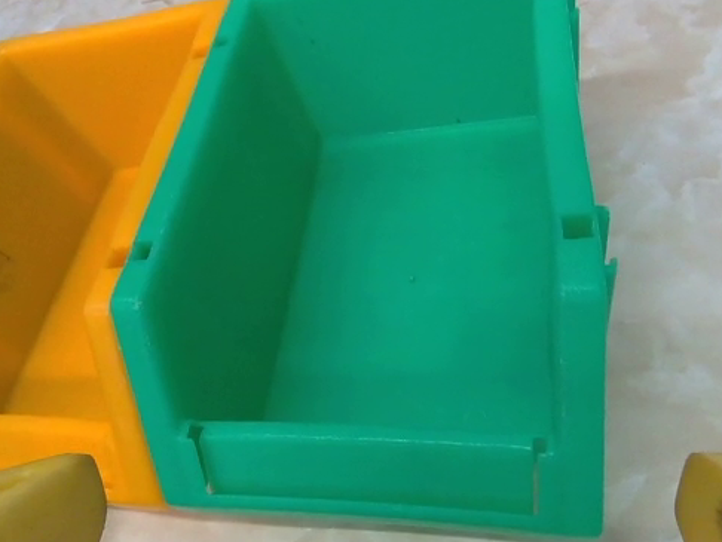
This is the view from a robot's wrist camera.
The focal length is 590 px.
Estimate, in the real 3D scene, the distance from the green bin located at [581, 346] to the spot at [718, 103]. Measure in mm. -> around 163 mm
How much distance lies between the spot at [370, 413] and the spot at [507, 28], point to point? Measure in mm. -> around 148 mm
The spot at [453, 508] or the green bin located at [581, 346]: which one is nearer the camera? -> the green bin located at [581, 346]
